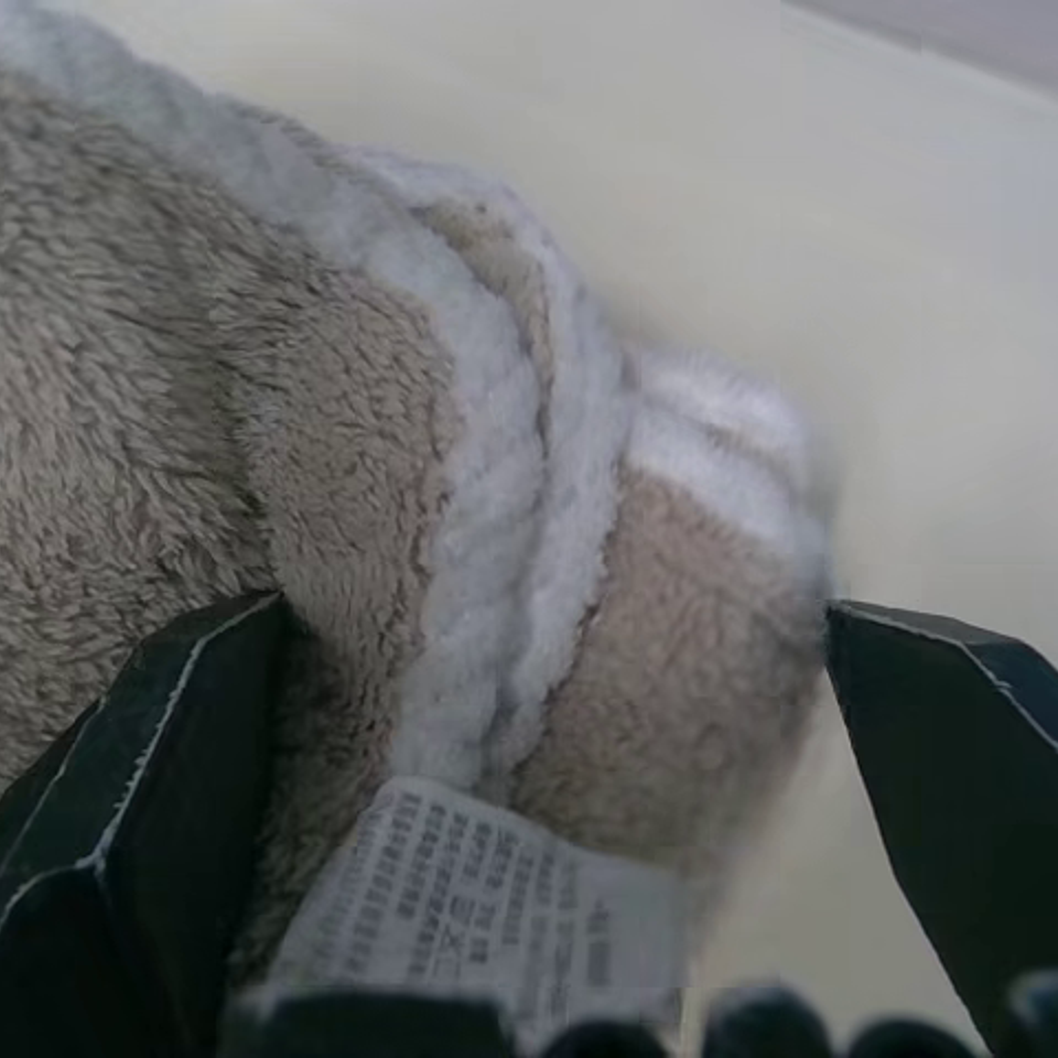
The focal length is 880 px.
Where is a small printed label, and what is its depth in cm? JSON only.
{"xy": [488, 904], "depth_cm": 7.7}
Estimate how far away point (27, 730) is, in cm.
8.4
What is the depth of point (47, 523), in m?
0.087
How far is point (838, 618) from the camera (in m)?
0.090
